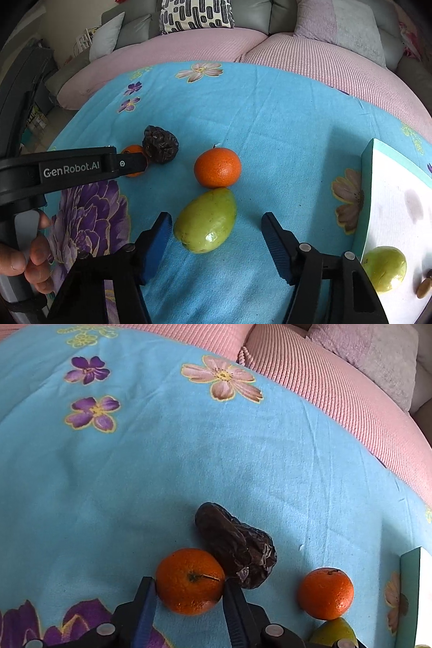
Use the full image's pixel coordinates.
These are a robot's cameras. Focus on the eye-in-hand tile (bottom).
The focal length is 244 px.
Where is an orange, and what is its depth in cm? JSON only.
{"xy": [189, 582], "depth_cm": 10.9}
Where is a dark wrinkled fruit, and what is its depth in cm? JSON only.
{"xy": [235, 546], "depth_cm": 12.7}
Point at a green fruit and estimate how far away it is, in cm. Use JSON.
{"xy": [334, 634], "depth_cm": 12.1}
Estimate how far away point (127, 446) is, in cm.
15.9
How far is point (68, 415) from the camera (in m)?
0.155
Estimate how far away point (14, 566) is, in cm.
10.8
